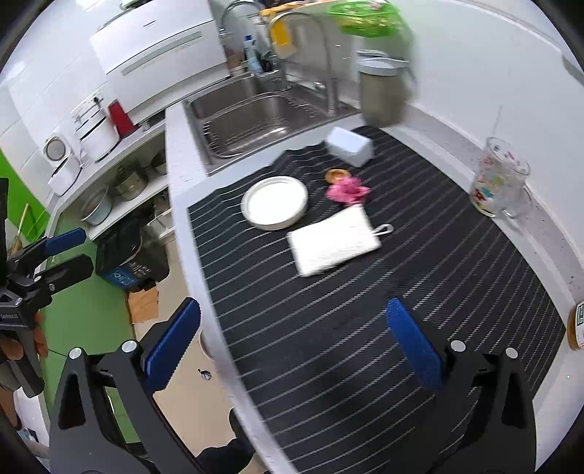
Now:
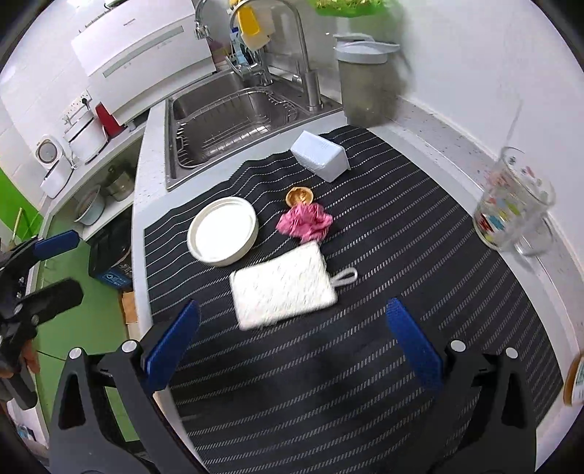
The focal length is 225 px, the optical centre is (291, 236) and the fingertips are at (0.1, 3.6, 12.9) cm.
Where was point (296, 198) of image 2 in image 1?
[335, 177]
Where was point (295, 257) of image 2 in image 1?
[344, 216]
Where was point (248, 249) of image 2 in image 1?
[302, 215]
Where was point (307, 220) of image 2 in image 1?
[350, 190]
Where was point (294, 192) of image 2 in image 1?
[333, 173]
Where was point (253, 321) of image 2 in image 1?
[314, 268]
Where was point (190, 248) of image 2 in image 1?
[247, 217]
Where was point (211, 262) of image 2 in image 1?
[269, 225]
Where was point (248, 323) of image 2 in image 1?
[309, 270]
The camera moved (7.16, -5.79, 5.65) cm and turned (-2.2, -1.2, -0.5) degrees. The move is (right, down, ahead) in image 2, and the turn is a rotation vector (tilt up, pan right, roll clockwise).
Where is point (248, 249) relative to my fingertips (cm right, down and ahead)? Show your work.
Same point in image 1: (302, 215)
Lens distortion: small
Corrected for the turn = (302, 215) rotated by (2.2, 1.2, 0.5) degrees = (307, 206)
Shift in x = 307 - 248 = 59 px
Pixels from centre = 307 - 291 = 16 px
Depth = (focal length * move right - pixels from centre * move ahead) / shift = (225 * 7.16 - 16 * 5.65) / 59 = (1611 - 90.4) / 59 = 1520.6 / 59 = 25.8 cm
Right of the camera ~ -5.1 cm
Down from the camera ~ 1.5 cm
Offset = (right, down, depth) - fingertips = (-5.1, 1.5, 25.8) - (0.1, 3.6, 12.9) = (-5.2, -2.1, 12.9) cm
Would the fingertips close on that exact spot? no
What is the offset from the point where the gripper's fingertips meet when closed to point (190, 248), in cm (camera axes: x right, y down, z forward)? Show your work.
Same point in image 1: (247, 217)
Lens distortion: too large to triangulate
Depth ~ 26.5 cm
Right of the camera ~ -12.9 cm
Down from the camera ~ 1.6 cm
Offset = (right, down, depth) - fingertips = (-12.9, 1.6, 26.5) - (0.1, 3.6, 12.9) = (-13.0, -2.0, 13.6) cm
Would the fingertips close on that exact spot? no
